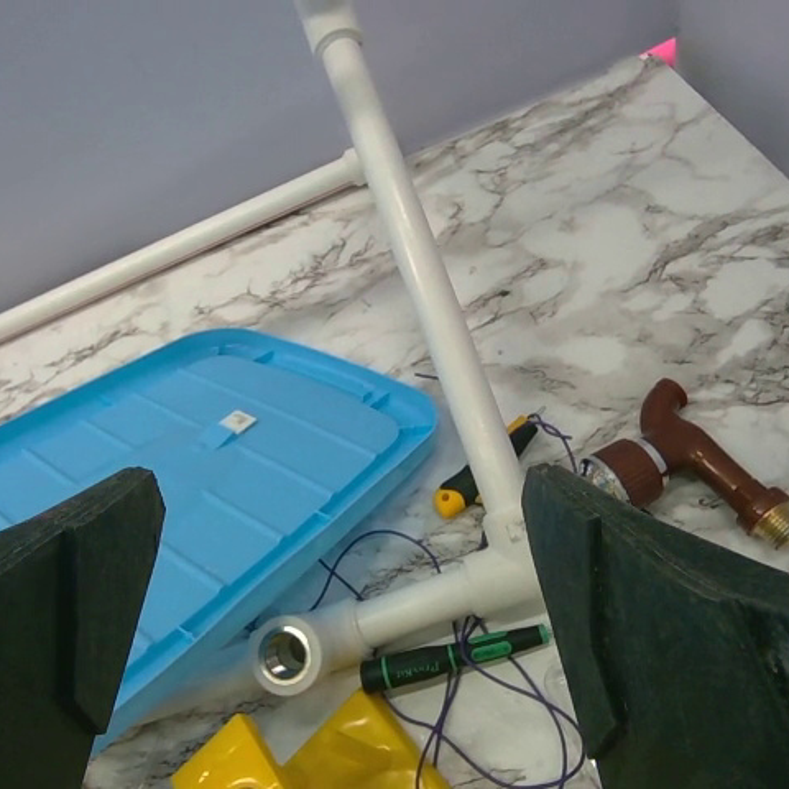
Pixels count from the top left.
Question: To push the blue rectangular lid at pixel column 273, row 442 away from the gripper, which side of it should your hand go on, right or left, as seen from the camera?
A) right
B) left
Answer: A

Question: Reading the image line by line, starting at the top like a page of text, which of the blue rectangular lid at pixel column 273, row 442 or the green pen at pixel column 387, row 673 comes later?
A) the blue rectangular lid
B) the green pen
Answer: B

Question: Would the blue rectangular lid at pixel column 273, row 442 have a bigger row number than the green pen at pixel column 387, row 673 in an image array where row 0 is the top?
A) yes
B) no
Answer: B

